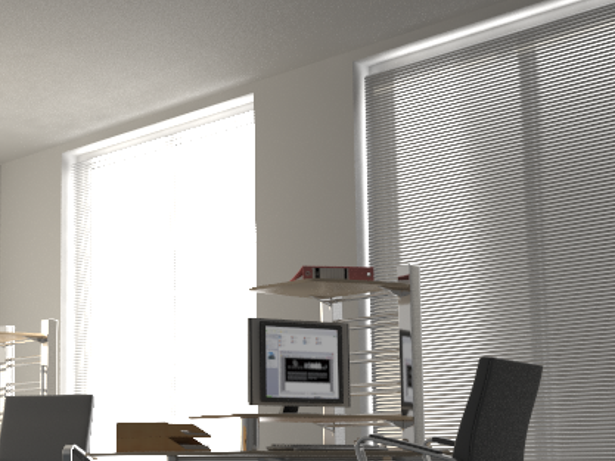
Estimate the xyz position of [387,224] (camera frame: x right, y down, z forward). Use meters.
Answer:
(0.43, -0.03, 7.23)

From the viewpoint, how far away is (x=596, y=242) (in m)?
6.32

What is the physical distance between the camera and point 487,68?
6.89 metres

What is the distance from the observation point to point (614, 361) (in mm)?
6184

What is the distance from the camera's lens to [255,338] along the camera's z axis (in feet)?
18.4

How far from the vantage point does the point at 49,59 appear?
24.4 feet

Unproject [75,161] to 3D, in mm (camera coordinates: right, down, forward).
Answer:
(-1685, -507, 9447)

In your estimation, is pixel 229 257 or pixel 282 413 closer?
pixel 282 413

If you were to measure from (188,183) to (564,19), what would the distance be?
295 centimetres

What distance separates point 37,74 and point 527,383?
13.2 ft

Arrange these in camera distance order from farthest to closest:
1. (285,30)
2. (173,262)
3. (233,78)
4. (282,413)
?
(173,262), (233,78), (285,30), (282,413)

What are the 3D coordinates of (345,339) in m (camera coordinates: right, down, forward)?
(0.17, 0.49, 5.87)

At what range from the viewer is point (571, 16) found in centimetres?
657

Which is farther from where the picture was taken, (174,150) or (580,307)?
(174,150)

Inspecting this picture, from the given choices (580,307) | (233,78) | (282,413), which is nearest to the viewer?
(282,413)

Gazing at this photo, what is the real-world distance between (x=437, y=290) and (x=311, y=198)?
3.38 feet

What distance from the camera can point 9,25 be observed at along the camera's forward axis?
6.85 metres

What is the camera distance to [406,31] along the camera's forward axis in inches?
283

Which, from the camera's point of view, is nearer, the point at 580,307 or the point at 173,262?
the point at 580,307

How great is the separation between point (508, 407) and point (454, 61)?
9.06ft

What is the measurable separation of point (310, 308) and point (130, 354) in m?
1.72

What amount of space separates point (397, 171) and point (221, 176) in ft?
4.65

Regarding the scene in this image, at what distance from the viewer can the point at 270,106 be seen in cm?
788
